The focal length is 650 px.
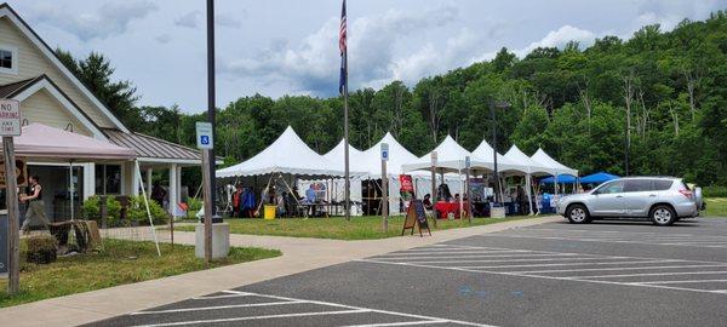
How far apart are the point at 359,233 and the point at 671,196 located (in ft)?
36.6

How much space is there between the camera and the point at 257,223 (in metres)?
23.5

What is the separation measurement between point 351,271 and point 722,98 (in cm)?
6318

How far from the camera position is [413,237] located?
1672cm

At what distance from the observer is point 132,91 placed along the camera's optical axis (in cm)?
4894

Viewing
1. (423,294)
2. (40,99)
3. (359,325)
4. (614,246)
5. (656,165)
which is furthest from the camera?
(656,165)

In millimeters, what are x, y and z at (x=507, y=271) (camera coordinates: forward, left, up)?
(10500, -2333, -1762)

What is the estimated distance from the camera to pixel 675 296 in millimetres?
8203

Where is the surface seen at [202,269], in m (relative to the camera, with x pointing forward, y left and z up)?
(10.96, 2.72, -1.80)

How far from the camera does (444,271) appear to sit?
10.5 meters

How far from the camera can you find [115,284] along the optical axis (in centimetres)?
941

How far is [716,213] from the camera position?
98.0ft

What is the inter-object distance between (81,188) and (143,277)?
1343 centimetres

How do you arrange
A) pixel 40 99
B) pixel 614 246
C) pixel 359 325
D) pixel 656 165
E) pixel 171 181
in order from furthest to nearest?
1. pixel 656 165
2. pixel 171 181
3. pixel 40 99
4. pixel 614 246
5. pixel 359 325

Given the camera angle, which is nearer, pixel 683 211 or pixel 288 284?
pixel 288 284

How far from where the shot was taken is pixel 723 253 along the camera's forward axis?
513 inches

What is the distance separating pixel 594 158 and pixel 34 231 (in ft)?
194

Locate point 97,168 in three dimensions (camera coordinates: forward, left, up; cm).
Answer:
(2292, 943, -19)

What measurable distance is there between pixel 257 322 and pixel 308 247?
7397 millimetres

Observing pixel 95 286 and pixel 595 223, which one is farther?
pixel 595 223

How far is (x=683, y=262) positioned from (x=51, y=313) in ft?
33.9

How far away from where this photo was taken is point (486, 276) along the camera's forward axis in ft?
32.7
